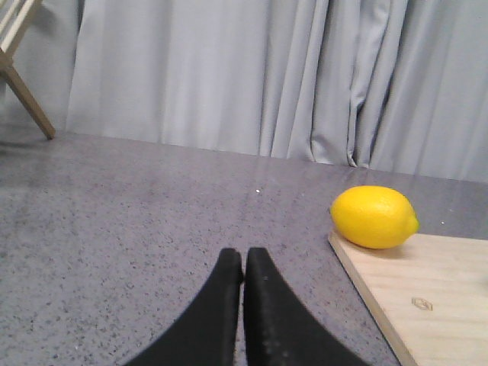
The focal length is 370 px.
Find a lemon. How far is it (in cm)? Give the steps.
Position in the image: (374, 216)
Opposite edges: (332, 216), (415, 216)
Apparent size = 415 - 332 = 83 px
Real size ≈ 8.3 cm
Depth = focal length * real size / apparent size = 370 * 8.3 / 83 = 37.0 cm
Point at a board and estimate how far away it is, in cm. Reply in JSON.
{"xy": [422, 287], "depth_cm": 35.2}
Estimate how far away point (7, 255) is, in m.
0.34
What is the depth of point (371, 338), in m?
0.30
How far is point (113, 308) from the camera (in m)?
0.30
